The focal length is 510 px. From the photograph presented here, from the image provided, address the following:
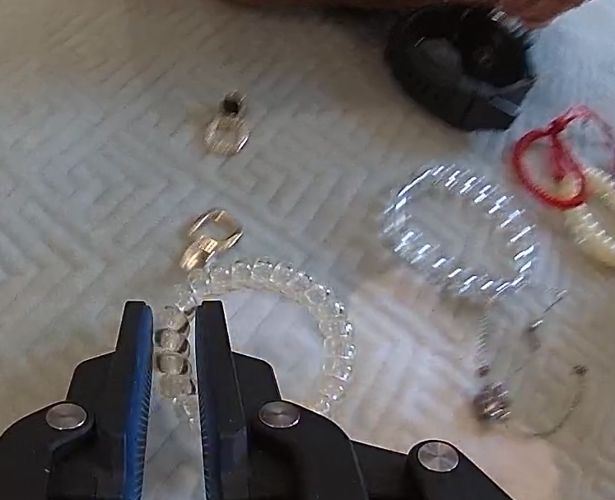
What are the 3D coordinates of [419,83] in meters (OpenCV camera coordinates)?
(0.052, -0.071, 0.215)

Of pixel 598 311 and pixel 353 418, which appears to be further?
pixel 598 311

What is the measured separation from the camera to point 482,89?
0.675ft

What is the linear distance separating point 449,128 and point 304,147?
7.5 centimetres

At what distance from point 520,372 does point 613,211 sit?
0.388 ft

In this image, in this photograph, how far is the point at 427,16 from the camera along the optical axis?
22.6 cm

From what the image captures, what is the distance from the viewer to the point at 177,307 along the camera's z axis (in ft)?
0.486

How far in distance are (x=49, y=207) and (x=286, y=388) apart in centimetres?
9.6

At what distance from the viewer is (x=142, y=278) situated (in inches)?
5.92

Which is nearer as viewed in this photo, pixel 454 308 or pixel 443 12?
pixel 454 308

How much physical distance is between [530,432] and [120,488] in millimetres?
152

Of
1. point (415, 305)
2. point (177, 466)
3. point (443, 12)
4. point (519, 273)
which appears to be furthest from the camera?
point (443, 12)

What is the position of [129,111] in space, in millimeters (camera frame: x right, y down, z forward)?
(-67, -53, 180)

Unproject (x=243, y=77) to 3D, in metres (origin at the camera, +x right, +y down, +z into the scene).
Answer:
(-0.025, -0.072, 0.204)

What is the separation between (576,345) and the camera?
0.617 feet

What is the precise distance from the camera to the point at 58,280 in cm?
14.2

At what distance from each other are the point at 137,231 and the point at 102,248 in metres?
0.013

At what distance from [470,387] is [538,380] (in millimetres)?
33

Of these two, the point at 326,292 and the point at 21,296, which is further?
the point at 326,292

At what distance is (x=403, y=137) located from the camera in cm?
21.1

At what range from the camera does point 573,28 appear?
0.334m

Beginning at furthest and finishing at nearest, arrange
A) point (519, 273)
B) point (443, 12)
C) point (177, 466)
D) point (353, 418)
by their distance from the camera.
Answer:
point (443, 12) > point (519, 273) > point (353, 418) > point (177, 466)

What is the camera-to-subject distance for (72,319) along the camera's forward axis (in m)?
0.137
